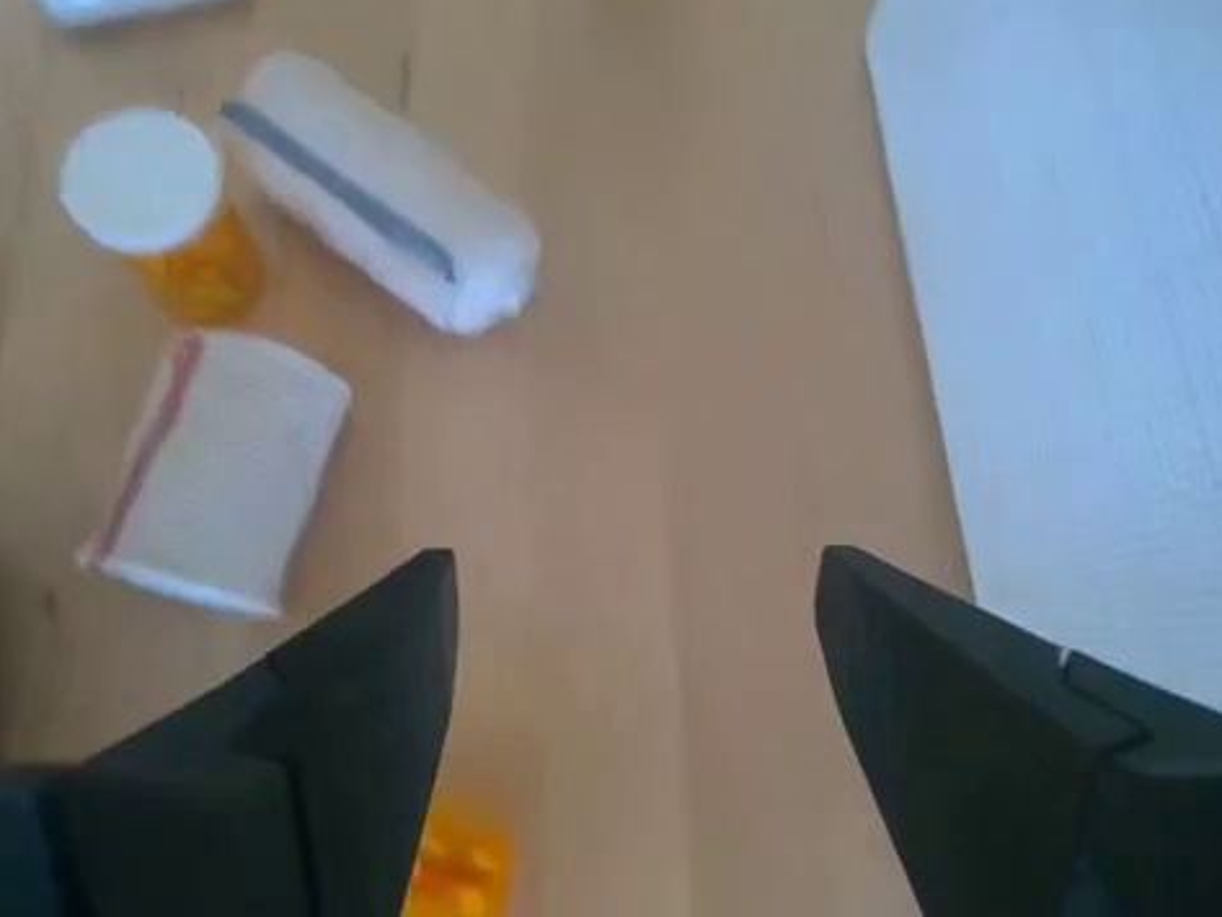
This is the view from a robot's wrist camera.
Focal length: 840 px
Query: Suppose the picture is reflected across a vertical line. Would the white cap at 143,169 then sit to the right or left of the roll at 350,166?
[1] right
[2] left
Result: [1] right
Query: To make the white cap at 143,169 bump the roll by a sideways shove, should the shove go leftward or rightward, as the camera sees it?
[1] leftward
[2] rightward
Result: [2] rightward
